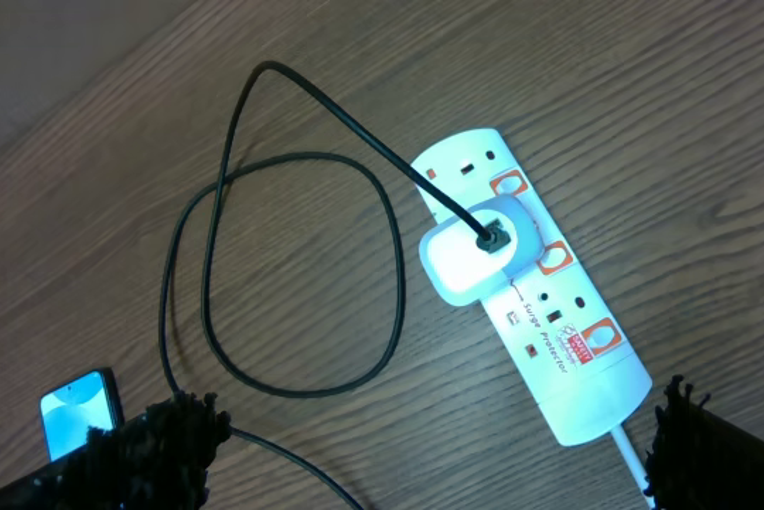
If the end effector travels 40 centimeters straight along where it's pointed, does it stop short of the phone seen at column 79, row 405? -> no
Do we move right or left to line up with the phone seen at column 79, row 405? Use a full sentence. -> With respect to the fingers, the phone seen at column 79, row 405 is located on the left.
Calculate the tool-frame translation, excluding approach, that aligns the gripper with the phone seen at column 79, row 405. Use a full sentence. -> To center the phone seen at column 79, row 405 on the tool axis, the gripper moves 30.5 centimeters to the left and 20.6 centimeters down.
